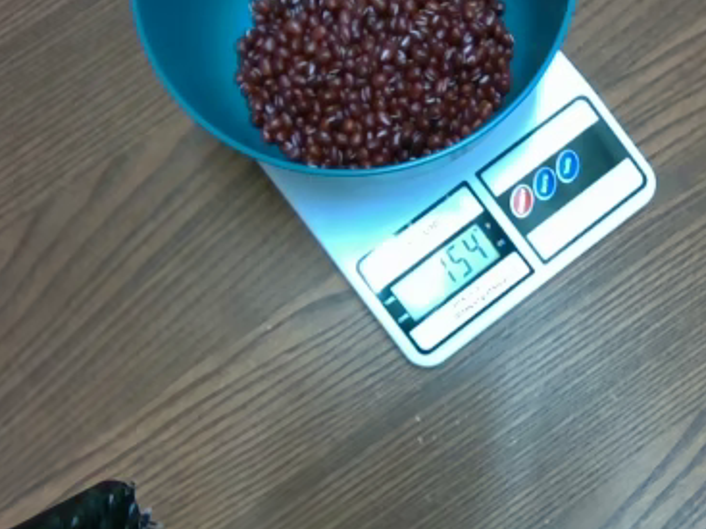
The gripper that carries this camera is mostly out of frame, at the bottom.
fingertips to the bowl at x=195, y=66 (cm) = 23
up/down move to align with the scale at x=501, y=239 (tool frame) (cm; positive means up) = -4
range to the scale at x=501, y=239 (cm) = 30
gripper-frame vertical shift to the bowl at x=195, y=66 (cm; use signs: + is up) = +5
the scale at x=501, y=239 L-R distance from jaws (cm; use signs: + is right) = +3
